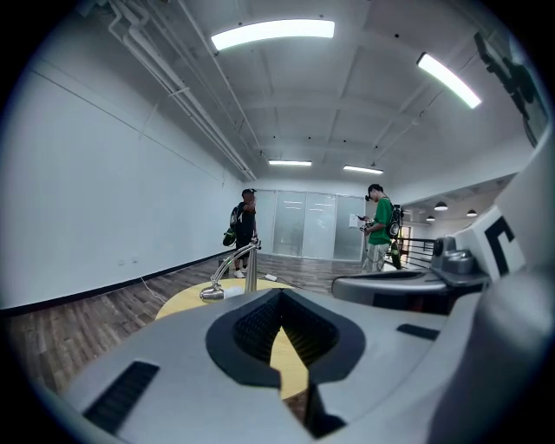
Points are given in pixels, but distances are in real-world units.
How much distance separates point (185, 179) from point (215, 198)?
3.933 feet

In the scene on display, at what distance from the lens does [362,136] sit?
317.0cm

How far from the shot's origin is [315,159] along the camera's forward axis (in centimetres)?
470.9

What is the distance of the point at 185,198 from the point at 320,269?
3773mm

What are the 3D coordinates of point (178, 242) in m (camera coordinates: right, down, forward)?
(-2.080, 0.399, 2.256)

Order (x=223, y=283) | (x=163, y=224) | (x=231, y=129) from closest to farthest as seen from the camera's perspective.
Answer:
(x=223, y=283), (x=163, y=224), (x=231, y=129)

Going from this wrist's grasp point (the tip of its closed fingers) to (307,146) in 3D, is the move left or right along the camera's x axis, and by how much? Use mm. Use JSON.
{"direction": "right", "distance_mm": 878}

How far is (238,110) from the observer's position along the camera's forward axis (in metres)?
2.724

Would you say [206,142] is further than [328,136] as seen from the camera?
No

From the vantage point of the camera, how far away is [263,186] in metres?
5.150

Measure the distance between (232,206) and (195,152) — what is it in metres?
2.334

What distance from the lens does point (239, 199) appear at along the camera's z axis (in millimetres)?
5051

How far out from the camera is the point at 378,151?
3.577m

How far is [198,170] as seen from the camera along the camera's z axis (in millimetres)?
2662

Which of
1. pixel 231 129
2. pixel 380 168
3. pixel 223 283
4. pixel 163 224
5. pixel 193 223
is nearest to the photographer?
pixel 223 283

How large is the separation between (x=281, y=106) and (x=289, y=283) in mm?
3987

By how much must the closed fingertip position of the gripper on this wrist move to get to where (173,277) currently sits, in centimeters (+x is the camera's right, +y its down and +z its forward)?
(-189.2, 92.5, 172.8)

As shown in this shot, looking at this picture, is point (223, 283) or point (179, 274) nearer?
point (223, 283)

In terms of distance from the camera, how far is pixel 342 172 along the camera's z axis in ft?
15.534

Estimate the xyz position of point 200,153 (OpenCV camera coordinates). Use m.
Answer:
(-1.912, -1.664, 2.648)

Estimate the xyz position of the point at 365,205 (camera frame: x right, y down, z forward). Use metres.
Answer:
(3.315, -0.659, 4.534)

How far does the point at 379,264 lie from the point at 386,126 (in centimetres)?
366.5

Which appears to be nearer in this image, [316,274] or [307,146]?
[316,274]

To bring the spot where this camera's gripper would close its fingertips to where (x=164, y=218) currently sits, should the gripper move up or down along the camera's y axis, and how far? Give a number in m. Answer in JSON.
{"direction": "up", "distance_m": 0.140}

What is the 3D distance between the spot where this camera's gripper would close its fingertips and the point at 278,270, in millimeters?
3251

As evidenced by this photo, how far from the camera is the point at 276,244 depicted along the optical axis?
4894 millimetres

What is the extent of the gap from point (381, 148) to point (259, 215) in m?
5.078
